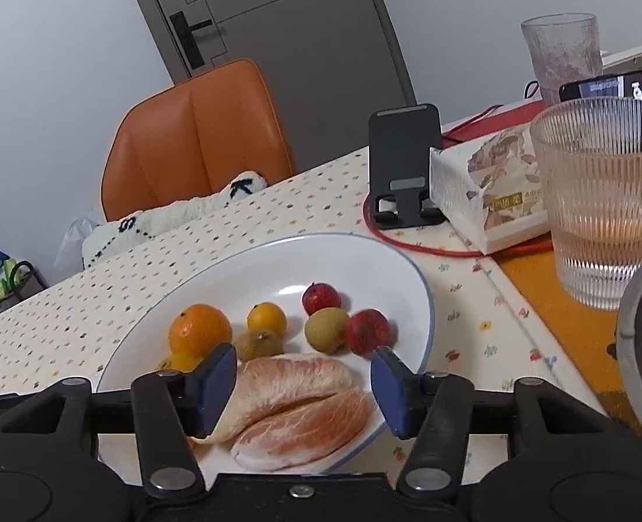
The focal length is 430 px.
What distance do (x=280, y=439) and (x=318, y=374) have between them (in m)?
0.046

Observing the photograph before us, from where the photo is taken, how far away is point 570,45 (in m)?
0.292

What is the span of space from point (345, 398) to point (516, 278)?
137mm

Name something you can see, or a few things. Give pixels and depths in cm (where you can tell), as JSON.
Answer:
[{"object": "phone stand", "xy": [405, 156], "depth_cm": 35.8}, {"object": "tissue box", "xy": [487, 191], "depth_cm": 24.5}, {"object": "ribbed glass", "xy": [605, 197]}]

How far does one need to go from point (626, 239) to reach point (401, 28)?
154.6 centimetres

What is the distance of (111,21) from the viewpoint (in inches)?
52.92

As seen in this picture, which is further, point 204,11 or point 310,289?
point 204,11

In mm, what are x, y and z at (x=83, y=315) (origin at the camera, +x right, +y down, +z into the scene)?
(-258, 61, 421)

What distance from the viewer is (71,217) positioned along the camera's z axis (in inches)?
65.68

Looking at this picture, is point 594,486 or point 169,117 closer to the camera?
point 594,486

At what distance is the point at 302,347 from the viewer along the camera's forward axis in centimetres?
26.2

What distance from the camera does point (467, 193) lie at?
10.34 inches

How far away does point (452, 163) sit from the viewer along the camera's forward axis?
0.892ft

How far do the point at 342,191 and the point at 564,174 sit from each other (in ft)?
0.907

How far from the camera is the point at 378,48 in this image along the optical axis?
5.191 ft

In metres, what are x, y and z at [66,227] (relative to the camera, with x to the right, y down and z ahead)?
(-1.124, -0.144, 1.682)

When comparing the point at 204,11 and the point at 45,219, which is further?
the point at 45,219

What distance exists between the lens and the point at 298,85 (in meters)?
1.603
